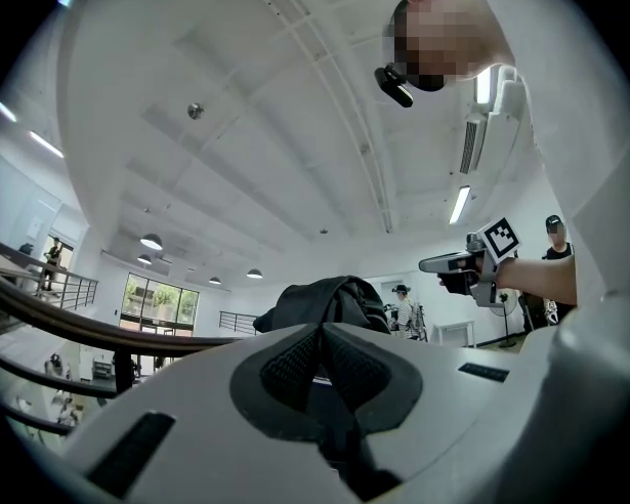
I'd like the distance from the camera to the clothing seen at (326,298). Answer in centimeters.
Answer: Roughly 28.3 cm.
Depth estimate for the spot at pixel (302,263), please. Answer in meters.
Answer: 5.502 m.
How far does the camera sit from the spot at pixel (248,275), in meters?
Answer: Somewhere near 4.614 m.
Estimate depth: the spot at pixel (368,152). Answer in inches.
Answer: It's roughly 83.9 in from the lens.
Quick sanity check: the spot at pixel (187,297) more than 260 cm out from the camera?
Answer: Yes
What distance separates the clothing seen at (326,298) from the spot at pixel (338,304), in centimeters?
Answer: ~2.6 cm
